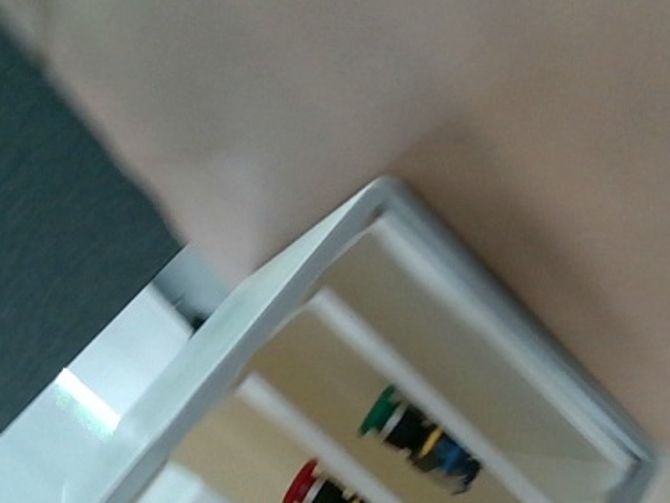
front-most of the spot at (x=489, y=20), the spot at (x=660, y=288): The spot at (x=489, y=20).
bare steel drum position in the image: Not visible.
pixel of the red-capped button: (x=304, y=485)
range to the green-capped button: 43.8 centimeters.
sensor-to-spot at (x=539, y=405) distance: 46.9 centimeters.
